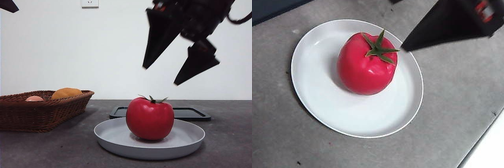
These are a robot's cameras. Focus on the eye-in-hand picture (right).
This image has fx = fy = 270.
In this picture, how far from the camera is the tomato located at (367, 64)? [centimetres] 32.8 cm
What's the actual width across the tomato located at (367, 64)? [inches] 3.0 in
